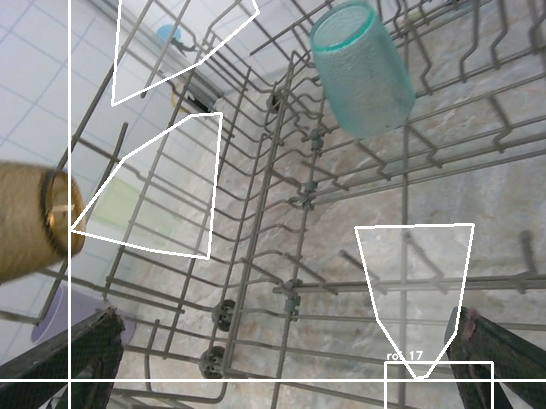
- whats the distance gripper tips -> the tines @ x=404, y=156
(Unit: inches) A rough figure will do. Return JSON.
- {"estimate_in": 12}
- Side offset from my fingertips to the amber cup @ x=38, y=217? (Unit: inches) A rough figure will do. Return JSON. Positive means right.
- {"right_in": -5}
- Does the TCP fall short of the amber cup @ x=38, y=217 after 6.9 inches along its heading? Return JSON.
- {"estimate": false}
